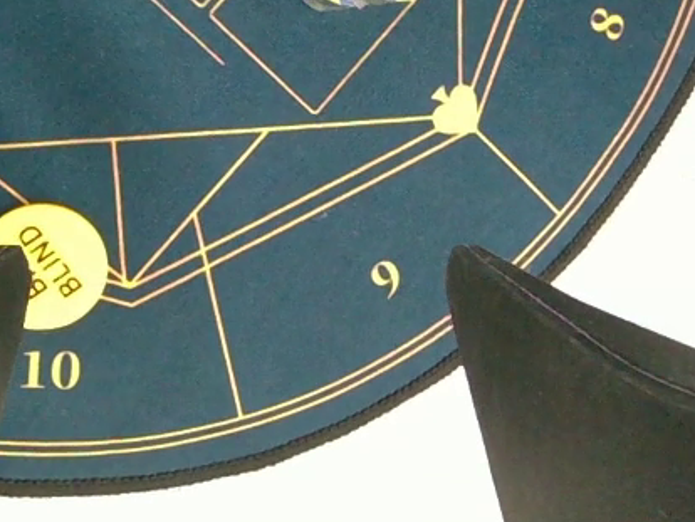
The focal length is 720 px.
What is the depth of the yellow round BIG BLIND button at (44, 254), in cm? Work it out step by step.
Actual size ≈ 5.0 cm
Edges: (15, 209), (84, 314)
Size in the image = √((84 − 15)² + (314 − 209)²) = 126 px
Distance = focal length × actual size ÷ size in the image = 720 × 5.0 ÷ 126 = 28.6 cm
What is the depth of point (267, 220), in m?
0.302
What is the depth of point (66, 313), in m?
0.286
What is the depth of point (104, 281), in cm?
29.3
